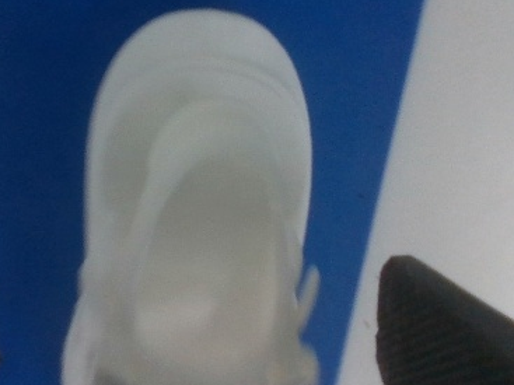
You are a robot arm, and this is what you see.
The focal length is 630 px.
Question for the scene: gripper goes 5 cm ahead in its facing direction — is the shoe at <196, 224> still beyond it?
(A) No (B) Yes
A
